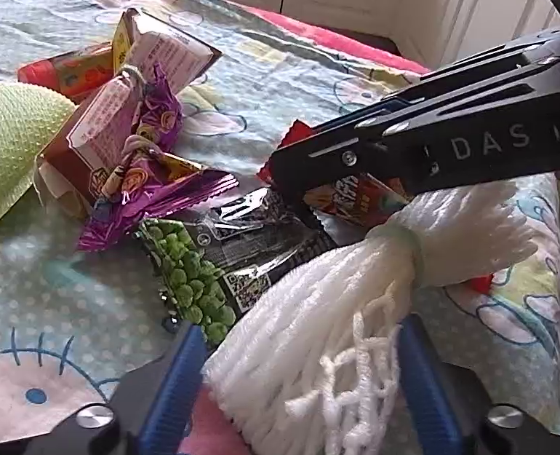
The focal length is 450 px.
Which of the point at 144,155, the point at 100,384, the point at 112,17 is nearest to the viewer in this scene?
the point at 100,384

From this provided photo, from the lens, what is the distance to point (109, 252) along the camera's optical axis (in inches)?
6.39

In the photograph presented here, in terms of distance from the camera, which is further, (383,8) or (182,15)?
(383,8)

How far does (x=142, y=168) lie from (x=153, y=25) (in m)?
0.087

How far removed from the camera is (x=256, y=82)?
27.1 centimetres

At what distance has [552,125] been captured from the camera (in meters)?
0.084

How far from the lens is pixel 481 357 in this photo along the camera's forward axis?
0.157m

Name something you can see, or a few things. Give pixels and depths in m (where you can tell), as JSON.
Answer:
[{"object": "white foam net", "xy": [332, 335]}, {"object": "black-green pea packet", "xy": [215, 257], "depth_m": 0.145}]

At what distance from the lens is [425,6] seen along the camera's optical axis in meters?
1.230

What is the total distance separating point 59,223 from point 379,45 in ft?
5.279

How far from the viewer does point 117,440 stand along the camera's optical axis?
0.072 metres

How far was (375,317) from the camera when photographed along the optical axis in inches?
4.55

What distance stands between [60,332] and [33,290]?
21 mm

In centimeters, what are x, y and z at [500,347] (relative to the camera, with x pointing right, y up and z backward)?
(8.9, -4.9, -16.1)

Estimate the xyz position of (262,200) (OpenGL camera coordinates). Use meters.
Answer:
(-0.007, 0.010, -0.174)

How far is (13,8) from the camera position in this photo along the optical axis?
30.9cm

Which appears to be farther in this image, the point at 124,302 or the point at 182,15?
the point at 182,15

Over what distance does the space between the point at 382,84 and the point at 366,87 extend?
14mm
